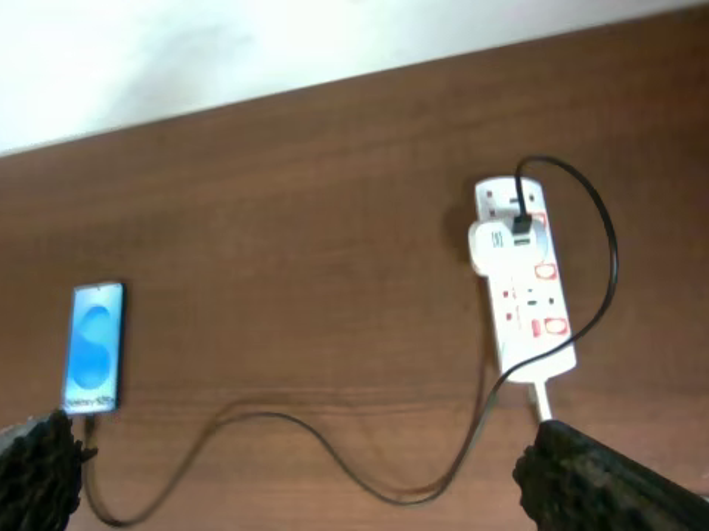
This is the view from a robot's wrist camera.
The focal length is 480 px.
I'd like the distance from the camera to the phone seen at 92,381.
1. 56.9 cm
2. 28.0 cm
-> 1.
